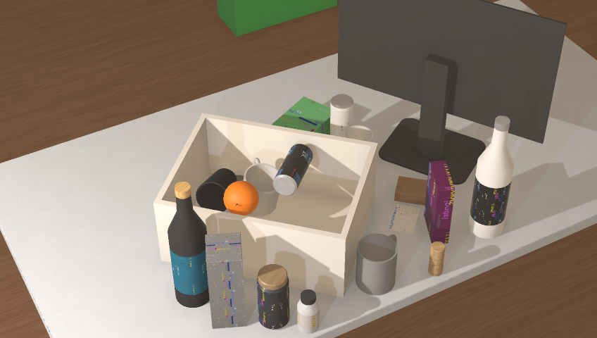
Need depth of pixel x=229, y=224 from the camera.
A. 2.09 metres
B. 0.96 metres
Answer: A
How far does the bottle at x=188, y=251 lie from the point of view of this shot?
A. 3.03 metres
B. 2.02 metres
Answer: B
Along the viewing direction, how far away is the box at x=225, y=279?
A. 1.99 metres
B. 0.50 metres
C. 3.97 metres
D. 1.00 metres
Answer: A
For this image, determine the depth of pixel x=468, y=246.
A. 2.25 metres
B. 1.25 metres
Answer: A
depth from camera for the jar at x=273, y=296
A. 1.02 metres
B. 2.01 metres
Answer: B
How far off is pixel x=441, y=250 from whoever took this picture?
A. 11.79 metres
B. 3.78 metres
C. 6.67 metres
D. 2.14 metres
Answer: D
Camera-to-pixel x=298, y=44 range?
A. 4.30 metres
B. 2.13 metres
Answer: A
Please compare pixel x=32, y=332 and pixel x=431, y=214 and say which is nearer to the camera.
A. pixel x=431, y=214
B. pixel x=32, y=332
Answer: A
